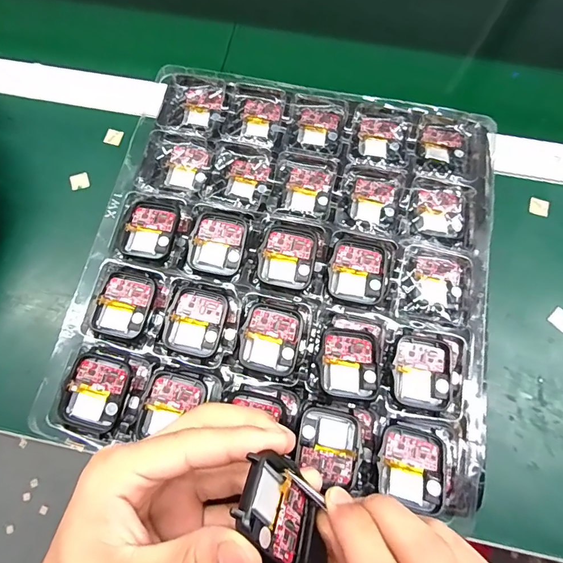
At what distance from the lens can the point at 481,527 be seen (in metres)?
0.30

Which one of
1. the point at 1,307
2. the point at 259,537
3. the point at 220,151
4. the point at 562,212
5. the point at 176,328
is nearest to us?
the point at 259,537

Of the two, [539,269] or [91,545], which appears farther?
[539,269]

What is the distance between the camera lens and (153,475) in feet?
0.60

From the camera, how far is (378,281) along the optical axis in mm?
269

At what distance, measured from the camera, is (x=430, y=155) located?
310 millimetres

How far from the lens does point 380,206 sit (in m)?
0.30

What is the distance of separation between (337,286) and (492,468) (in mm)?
181

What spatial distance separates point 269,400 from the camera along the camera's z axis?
252mm

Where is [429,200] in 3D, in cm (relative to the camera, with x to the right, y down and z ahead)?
(10.9, -6.1, 30.0)

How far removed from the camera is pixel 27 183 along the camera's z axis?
349 mm

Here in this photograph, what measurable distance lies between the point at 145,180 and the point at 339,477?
23.9cm

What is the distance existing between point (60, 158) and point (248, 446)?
0.33 m

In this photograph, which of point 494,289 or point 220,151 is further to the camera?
point 494,289

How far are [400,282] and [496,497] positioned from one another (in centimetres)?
17.3

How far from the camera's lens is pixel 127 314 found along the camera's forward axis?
10.42 inches

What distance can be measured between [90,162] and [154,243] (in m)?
0.16

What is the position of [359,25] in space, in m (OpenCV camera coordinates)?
(0.136, -0.451, 0.683)

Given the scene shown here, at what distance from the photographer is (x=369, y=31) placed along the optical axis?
68.2 centimetres

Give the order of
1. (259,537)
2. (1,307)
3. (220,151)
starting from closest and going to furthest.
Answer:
(259,537), (220,151), (1,307)

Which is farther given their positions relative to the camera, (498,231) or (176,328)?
(498,231)

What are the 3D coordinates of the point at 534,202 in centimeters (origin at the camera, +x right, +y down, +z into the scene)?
(22.7, -7.2, 36.7)
